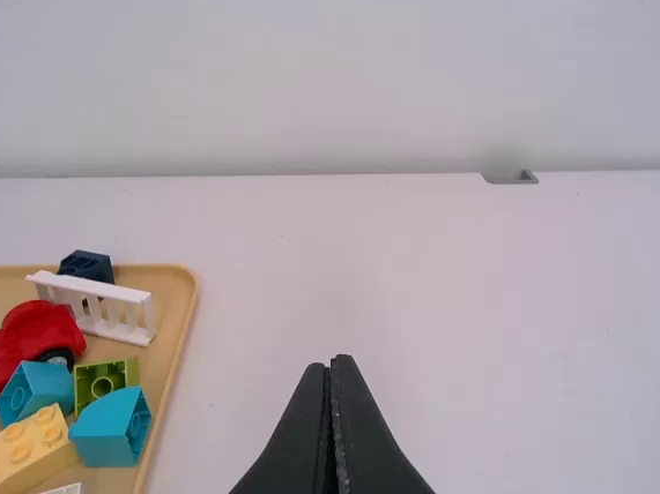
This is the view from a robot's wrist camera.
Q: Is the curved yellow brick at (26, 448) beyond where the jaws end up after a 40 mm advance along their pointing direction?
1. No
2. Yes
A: 2
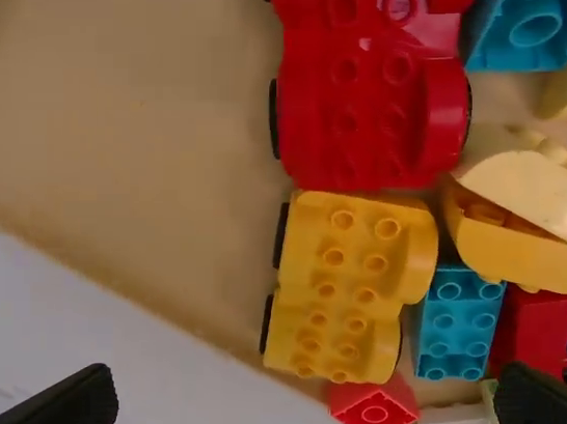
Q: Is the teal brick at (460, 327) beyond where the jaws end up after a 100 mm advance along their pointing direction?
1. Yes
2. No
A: 2
